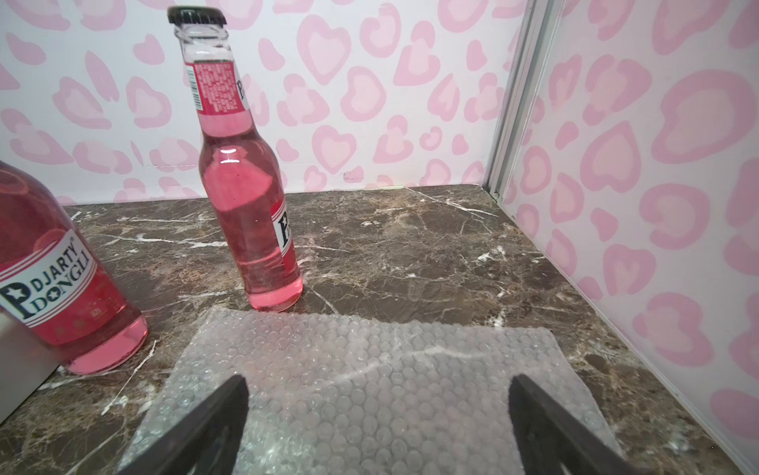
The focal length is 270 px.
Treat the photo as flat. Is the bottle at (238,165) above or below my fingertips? Above
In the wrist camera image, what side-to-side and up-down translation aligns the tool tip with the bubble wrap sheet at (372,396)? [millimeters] Left 4 millimeters, down 95 millimeters
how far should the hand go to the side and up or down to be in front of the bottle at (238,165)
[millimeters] Left 94 millimeters, up 49 millimeters
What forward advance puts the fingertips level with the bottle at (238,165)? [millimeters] 116 millimeters
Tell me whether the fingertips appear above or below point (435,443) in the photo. Above
